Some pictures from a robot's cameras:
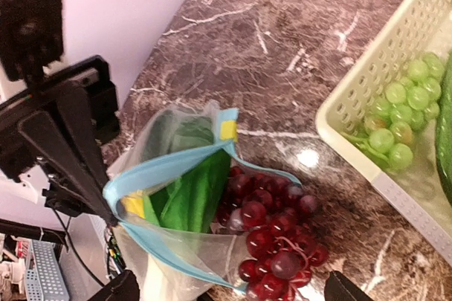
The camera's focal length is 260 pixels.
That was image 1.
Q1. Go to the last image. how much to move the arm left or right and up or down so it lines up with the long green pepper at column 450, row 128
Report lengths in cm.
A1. Right 18.2 centimetres / up 4.2 centimetres.

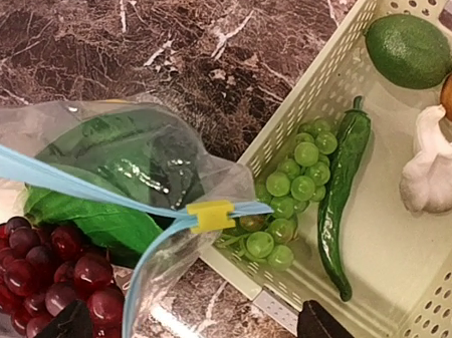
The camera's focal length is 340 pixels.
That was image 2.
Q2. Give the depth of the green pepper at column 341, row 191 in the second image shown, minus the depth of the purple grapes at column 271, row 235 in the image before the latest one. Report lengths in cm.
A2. 7.2 centimetres.

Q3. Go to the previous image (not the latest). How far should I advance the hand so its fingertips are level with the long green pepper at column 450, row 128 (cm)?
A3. 9.1 centimetres.

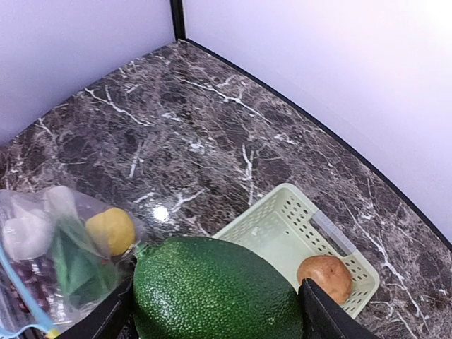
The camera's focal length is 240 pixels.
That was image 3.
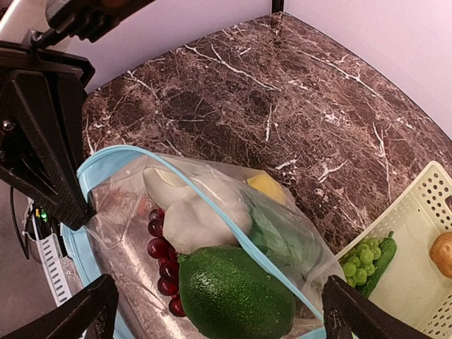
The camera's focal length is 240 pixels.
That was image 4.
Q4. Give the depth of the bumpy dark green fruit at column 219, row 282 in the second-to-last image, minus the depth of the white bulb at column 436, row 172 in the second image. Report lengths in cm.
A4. -16.8 centimetres.

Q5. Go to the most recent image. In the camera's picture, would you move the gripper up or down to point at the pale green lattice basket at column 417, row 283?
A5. Down.

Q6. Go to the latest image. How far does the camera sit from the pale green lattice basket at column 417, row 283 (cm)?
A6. 26.0 centimetres.

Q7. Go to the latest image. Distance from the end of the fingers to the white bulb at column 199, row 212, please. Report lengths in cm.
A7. 9.7 centimetres.

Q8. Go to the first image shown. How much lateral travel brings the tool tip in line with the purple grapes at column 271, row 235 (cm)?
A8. Right 3.0 centimetres.

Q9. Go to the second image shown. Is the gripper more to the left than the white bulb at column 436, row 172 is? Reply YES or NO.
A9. YES.

